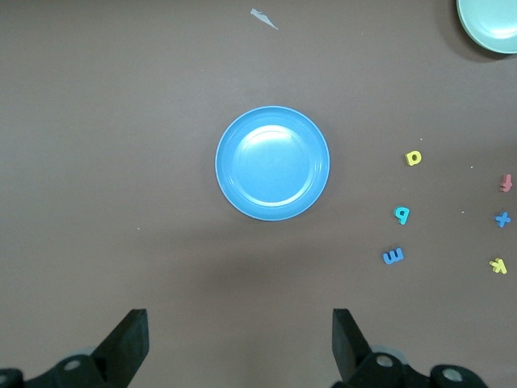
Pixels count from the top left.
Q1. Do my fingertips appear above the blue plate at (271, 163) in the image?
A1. no

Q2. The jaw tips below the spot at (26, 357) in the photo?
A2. no

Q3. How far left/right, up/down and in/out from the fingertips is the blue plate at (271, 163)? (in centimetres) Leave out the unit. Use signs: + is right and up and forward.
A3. 2.9, 8.7, 40.4

